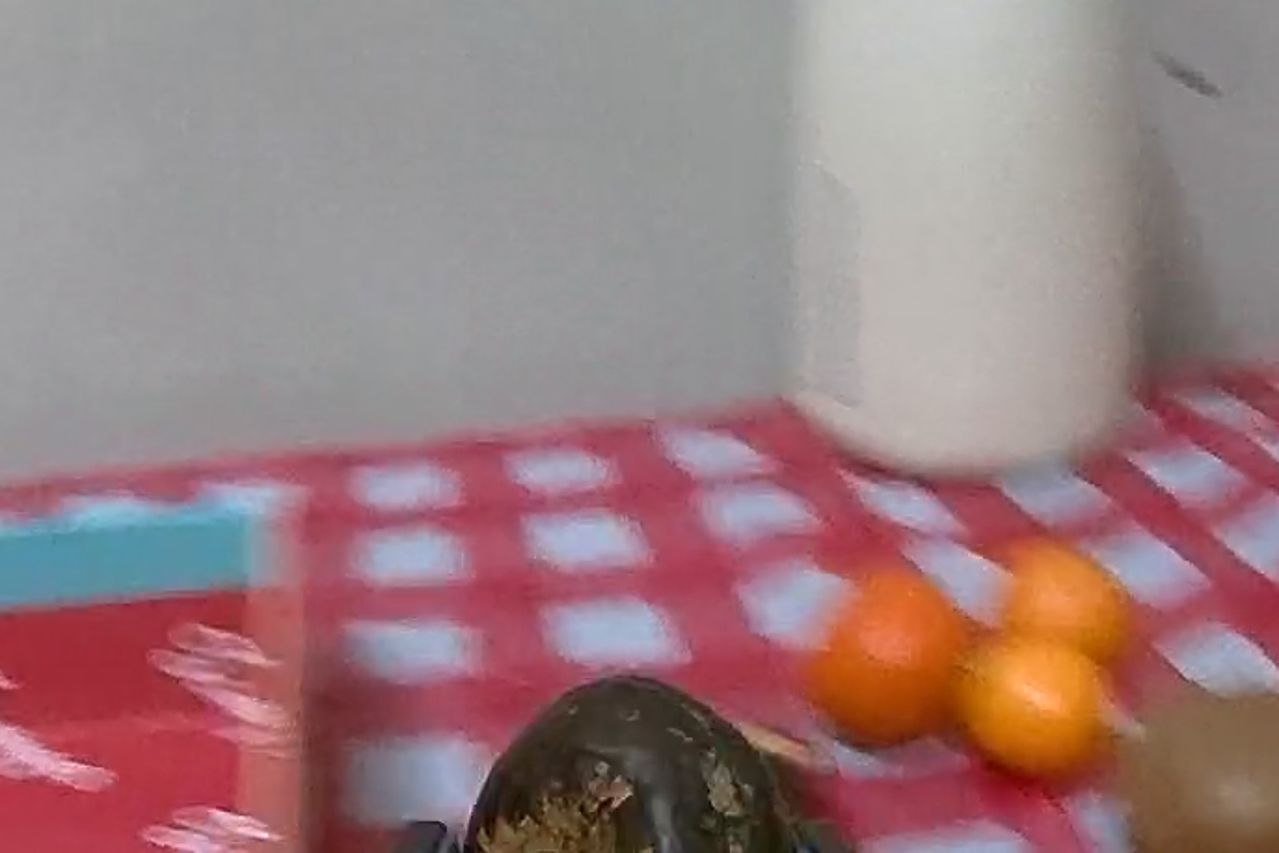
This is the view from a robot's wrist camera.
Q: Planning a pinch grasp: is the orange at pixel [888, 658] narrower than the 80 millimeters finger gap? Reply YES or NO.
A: YES.
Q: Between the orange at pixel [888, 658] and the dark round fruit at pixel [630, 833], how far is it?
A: Approximately 199 millimeters.
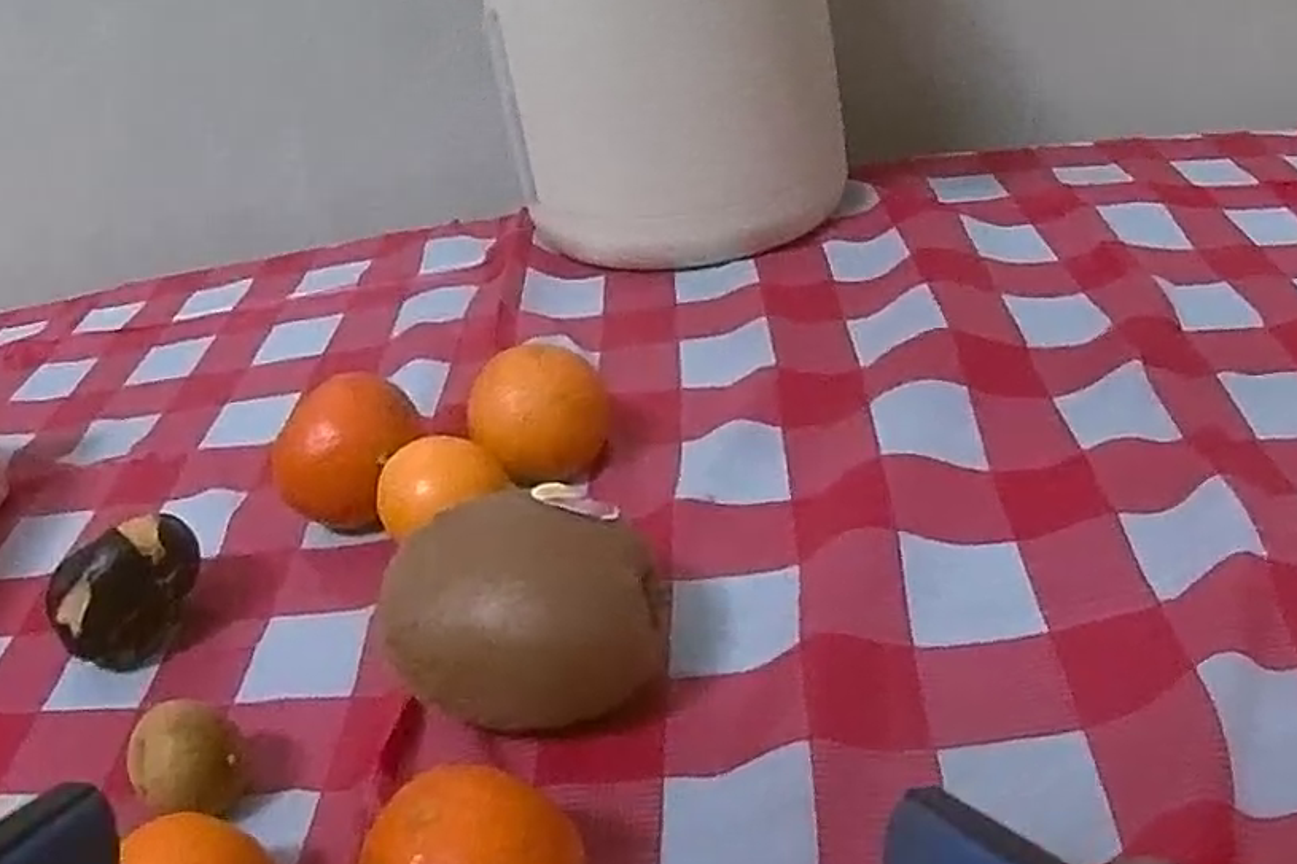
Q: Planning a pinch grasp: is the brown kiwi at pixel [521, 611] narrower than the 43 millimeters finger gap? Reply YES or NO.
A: NO.
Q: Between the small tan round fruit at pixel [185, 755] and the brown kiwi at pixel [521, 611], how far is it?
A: Approximately 73 millimeters.
